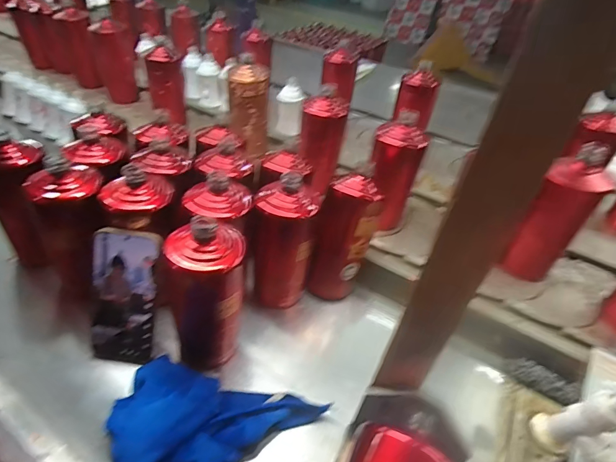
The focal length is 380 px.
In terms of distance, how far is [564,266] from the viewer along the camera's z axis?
2.057 feet

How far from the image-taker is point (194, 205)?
431 millimetres

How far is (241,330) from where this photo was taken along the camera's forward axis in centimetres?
48.6

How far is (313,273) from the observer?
544 millimetres

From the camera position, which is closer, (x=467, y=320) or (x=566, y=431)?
(x=566, y=431)

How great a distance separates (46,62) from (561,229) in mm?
1108

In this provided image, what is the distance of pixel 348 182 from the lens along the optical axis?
0.502m

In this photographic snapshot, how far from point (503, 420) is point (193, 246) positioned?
409 mm

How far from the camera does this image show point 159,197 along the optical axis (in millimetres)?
431

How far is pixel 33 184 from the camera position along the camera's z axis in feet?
1.320

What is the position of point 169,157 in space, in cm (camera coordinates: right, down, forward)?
(-18.6, -9.8, 49.1)

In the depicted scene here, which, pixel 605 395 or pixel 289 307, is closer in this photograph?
pixel 605 395

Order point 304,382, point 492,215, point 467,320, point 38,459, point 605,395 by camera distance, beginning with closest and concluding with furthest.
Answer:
1. point 492,215
2. point 38,459
3. point 605,395
4. point 304,382
5. point 467,320

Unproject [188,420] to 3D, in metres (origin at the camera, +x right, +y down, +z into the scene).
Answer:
(-0.119, 0.188, 0.365)

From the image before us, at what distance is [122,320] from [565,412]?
0.501 m

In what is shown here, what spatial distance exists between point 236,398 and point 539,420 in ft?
1.139

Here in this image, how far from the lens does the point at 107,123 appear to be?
533mm

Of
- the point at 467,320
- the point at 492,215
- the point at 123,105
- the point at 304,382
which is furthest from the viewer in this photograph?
the point at 123,105

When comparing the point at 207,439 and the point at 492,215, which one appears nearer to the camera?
the point at 492,215

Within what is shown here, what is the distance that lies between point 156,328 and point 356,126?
0.658m

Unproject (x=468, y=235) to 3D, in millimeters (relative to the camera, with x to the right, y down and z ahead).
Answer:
(98, 2, 237)

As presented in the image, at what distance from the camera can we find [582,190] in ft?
1.640

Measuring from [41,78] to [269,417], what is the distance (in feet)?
2.591
